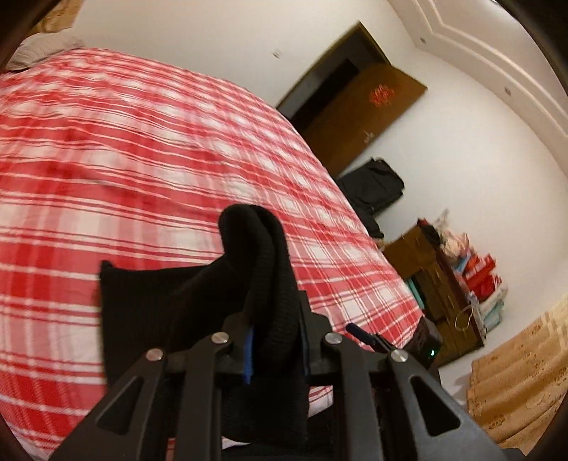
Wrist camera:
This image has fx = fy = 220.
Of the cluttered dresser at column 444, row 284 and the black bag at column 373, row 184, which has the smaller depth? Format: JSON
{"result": "cluttered dresser"}
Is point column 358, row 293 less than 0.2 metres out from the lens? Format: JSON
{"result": false}
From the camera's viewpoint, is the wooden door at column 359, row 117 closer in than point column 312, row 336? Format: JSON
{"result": false}
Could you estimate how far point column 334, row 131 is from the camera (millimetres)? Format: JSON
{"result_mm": 2632}
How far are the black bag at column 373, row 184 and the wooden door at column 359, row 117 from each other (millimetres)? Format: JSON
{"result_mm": 983}
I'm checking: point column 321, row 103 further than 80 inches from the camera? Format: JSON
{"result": true}
